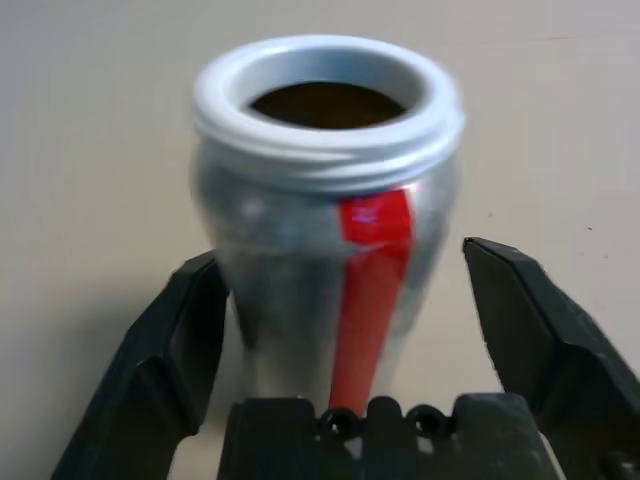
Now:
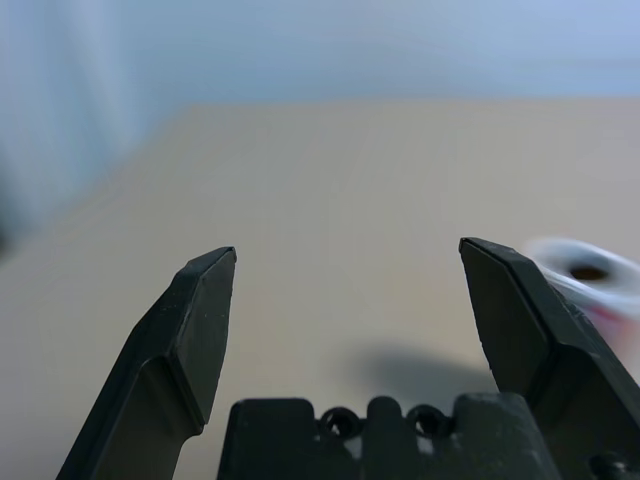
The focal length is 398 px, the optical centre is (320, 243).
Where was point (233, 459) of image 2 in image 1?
on the gripper
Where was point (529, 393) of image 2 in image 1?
on the gripper
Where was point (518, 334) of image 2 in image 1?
on the gripper
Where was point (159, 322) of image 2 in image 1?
on the gripper
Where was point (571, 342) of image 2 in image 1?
on the gripper
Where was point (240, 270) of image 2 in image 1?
out of view
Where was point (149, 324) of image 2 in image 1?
on the gripper
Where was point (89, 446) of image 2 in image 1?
on the gripper
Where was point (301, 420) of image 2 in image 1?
on the gripper
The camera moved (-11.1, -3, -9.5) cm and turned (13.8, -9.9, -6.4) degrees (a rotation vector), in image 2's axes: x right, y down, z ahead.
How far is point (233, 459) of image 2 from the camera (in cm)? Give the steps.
Match in image 1: it moves with the camera, so can't triangulate
Depth ~ 5.6 cm
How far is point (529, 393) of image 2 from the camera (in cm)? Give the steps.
Match in image 1: it moves with the camera, so can't triangulate
Depth ~ 8.1 cm
